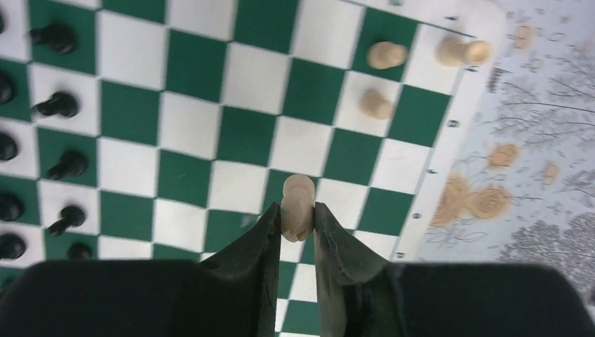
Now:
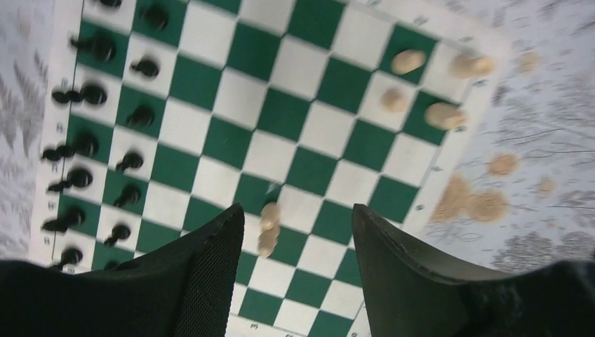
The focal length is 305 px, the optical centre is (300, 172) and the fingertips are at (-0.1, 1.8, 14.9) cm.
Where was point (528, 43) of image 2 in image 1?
[522, 14]
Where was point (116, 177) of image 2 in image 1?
[55, 239]
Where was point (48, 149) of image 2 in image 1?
out of view
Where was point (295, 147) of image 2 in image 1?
[266, 172]
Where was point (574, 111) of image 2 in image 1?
[576, 87]
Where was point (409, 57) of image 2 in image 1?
[387, 50]
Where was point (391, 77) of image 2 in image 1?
[369, 75]
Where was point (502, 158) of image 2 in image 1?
[502, 148]
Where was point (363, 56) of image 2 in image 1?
[332, 55]
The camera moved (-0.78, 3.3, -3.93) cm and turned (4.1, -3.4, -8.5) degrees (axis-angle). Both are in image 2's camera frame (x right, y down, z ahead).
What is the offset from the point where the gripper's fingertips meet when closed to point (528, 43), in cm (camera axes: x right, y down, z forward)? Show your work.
In image 1: (522, 14)
Lens distortion: small
With the camera's turn undone = (522, 14) rotated by (-4.1, 3.4, 8.5) degrees = (564, 70)
Disparity in x = 564 - 528 = 36 px
Pixels from centre = 564 - 300 = 264 px
Depth = (focal length * move right - pixels from centre * move ahead) / disparity = (305 * (-0.78) - 264 * (-3.93)) / 36 = (-237.9 - (-1037.52)) / 36 = 799.62 / 36 = 22.2 cm
Right of the camera ~ 16.9 cm
Down from the camera ~ -9.5 cm
Offset = (right, down, depth) - fingertips = (16.9, -9.5, 22.2) - (-0.1, 1.8, 14.9) = (17.0, -11.3, 7.3) cm
Between the fingers? no
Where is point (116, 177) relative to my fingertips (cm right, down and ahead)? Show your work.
In image 1: (55, 239)
Lens distortion: small
With the camera's turn undone = (55, 239) rotated by (-4.1, 3.4, 8.5) degrees = (72, 224)
Disparity in y = 224 - 177 = 47 px
Pixels from centre = 224 - 172 = 52 px
Depth = (focal length * move down - pixels from centre * move ahead) / disparity = (305 * 3.3 - 52 * (-3.93)) / 47 = (1006.5 - (-204.36)) / 47 = 1210.86 / 47 = 25.8 cm
Right of the camera ~ -15.8 cm
Down from the camera ~ 0.4 cm
Offset = (right, down, depth) - fingertips = (-15.8, 0.4, 25.8) - (-0.1, 1.8, 14.9) = (-15.7, -1.4, 10.9) cm
Between the fingers? no
